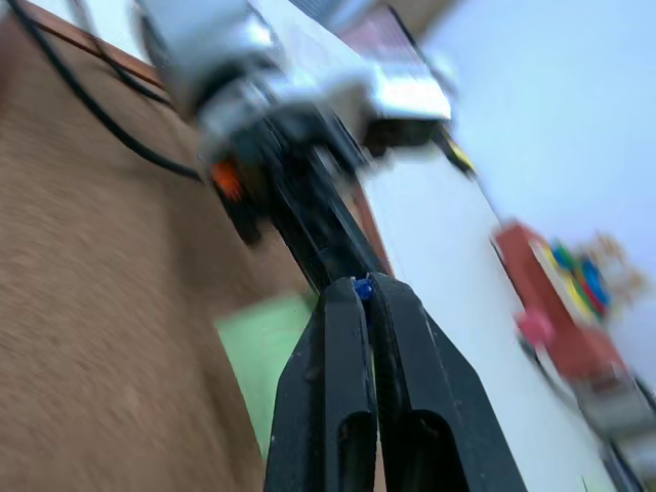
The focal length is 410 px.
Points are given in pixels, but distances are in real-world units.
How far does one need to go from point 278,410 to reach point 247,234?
108 millimetres

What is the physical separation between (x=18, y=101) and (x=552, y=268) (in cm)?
59.4

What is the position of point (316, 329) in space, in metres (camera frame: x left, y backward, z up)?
(0.001, -0.076, -0.016)

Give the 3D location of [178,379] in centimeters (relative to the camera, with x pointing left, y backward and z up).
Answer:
(5.9, -16.7, -5.5)

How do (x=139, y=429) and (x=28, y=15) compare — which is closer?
(x=139, y=429)

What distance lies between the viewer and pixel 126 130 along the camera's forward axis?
0.758 feet

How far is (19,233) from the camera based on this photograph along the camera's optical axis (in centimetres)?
15.9

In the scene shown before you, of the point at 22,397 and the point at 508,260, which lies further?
the point at 508,260

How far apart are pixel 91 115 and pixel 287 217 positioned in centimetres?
14.6

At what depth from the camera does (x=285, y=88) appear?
6.28 inches

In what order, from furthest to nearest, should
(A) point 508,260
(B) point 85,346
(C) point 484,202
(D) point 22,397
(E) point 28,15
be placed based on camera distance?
(C) point 484,202
(A) point 508,260
(E) point 28,15
(B) point 85,346
(D) point 22,397

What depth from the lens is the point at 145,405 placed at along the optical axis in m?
0.152

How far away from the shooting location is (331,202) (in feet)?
0.491

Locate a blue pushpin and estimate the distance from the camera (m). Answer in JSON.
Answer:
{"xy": [362, 289], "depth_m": 0.089}

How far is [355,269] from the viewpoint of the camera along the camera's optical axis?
143mm

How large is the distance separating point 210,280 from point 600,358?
1.653 feet

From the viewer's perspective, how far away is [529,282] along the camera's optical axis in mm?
577

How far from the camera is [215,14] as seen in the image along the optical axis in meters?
0.169
